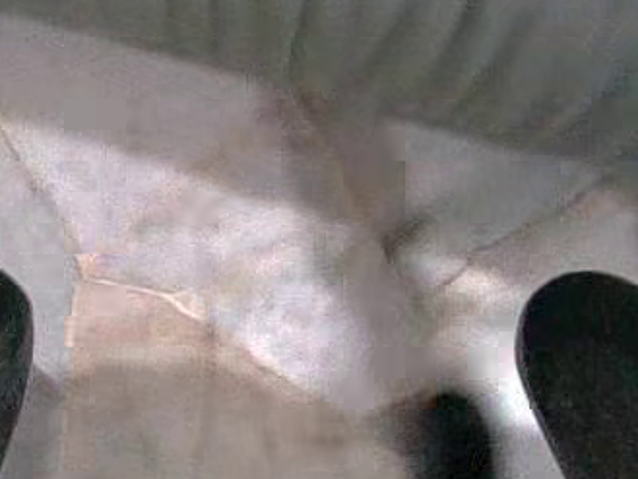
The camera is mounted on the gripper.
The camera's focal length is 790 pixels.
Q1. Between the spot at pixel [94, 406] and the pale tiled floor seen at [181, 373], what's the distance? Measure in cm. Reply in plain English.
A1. As the crow flies, the spot at pixel [94, 406] to the pale tiled floor seen at [181, 373] is 8.4 centimeters.

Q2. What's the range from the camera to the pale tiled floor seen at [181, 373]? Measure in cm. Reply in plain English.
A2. Measured from the camera, the pale tiled floor seen at [181, 373] is 68.5 centimeters away.

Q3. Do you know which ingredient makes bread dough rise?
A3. Yeast

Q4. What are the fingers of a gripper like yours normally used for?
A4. Grasping and holding things

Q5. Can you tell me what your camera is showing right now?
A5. I see a blurry, pale surface crossed by uneven lines, with a grey-green pleated band along the top and dark rounded shapes at the sides and bottom.

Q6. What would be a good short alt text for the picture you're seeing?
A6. Blurry pale surface with irregular lines

